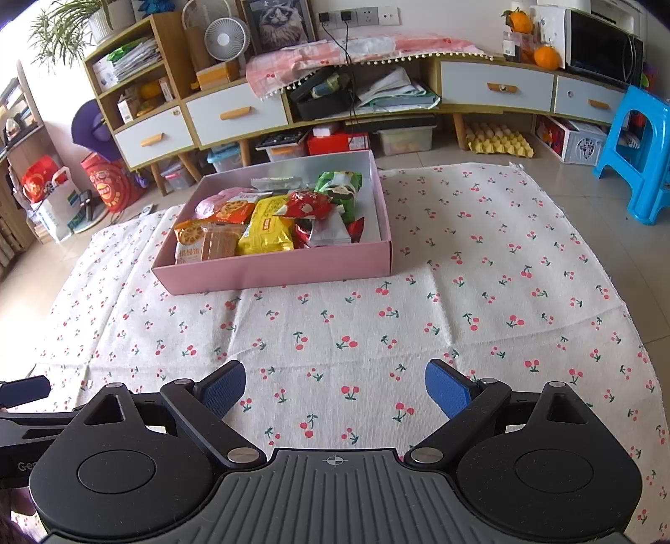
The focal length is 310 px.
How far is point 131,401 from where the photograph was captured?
0.070m

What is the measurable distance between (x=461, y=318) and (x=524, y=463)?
0.722ft

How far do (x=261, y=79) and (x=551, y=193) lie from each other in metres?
1.064

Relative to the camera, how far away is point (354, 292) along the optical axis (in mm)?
295

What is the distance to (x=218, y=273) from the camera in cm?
29.8

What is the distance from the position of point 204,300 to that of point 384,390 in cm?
20.5

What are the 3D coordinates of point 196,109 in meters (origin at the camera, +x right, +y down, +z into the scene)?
(-0.515, -0.657, 0.929)

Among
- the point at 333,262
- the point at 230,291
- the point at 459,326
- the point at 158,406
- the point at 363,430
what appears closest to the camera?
the point at 158,406

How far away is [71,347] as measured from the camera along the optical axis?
302mm

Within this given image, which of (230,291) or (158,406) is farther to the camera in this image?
(230,291)

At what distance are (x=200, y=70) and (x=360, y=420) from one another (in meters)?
1.263

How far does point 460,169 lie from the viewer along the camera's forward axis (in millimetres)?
411

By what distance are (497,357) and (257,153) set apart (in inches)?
48.38

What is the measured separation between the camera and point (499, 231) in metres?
0.320

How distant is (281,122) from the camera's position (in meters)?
0.998

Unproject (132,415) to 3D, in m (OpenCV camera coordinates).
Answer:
(-0.052, 0.033, 0.063)

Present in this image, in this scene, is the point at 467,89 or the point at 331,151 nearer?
the point at 467,89

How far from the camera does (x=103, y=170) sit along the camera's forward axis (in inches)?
43.96

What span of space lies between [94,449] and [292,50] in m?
1.198

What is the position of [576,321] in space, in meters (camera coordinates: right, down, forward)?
(0.219, 0.030, 0.224)

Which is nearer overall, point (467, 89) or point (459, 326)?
point (459, 326)

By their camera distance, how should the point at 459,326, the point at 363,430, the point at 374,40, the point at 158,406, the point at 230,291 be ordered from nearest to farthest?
1. the point at 158,406
2. the point at 363,430
3. the point at 459,326
4. the point at 230,291
5. the point at 374,40

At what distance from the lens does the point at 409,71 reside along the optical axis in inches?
37.77
